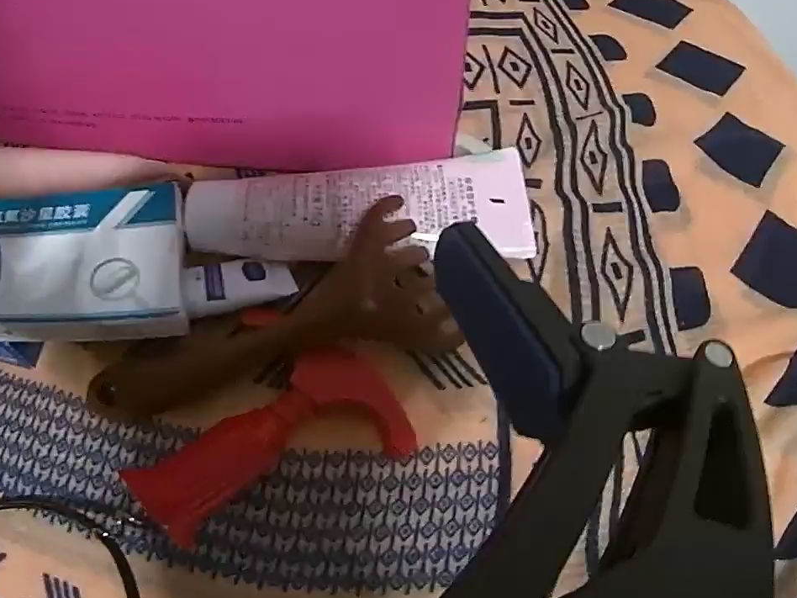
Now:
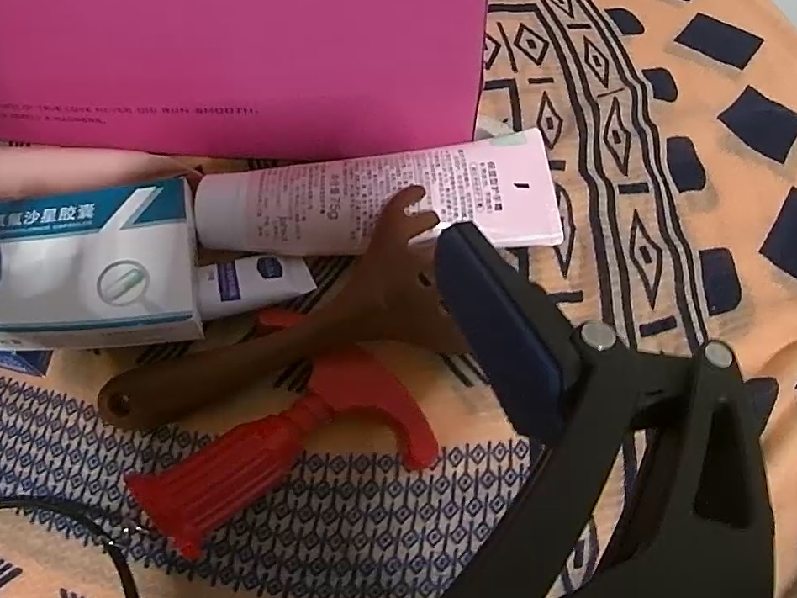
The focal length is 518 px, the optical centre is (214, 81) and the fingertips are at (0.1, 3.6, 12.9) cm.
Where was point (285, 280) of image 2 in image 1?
[268, 282]
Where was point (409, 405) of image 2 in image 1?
[389, 402]
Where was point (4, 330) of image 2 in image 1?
out of view
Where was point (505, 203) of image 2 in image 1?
[480, 217]
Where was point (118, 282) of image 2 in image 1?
[109, 278]
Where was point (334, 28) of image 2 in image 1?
[322, 47]
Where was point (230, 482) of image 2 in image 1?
[217, 474]
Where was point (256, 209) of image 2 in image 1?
[243, 214]
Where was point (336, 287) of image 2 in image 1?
[317, 289]
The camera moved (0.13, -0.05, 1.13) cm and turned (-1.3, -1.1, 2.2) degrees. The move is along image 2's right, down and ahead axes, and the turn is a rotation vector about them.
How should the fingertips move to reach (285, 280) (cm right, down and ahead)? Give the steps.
In image 1: (268, 282)
Lens distortion: small
Corrected for the turn = (268, 282) rotated by (1.3, 1.1, -2.2) degrees = (285, 267)
Shift in y = 267 - 280 = -13 px
Pixels from centre = 267 - 81 = 186 px
Depth = (focal length * move down - pixels from centre * move ahead) / shift = (518 * (-0.05) - 186 * 1.13) / (-13) = (-25.9 - 210.18) / (-13) = -236.08 / (-13) = 18.2 cm
Right of the camera ~ 2.7 cm
Down from the camera ~ 7.4 cm
From the fingertips = (right, down, depth) - fingertips = (2.7, 7.4, 18.2) - (0.1, 3.6, 12.9) = (2.6, 3.8, 5.3) cm
Between the fingers? no
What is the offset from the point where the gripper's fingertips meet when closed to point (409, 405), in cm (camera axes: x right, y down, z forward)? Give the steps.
In image 1: (389, 402)
Lens distortion: too large to triangulate
Estimated depth ~ 13.3 cm
Right of the camera ~ 6.2 cm
Down from the camera ~ 10.4 cm
From the fingertips = (right, down, depth) - fingertips = (6.2, 10.4, 13.3) - (0.1, 3.6, 12.9) = (6.1, 6.8, 0.4) cm
Between the fingers? no
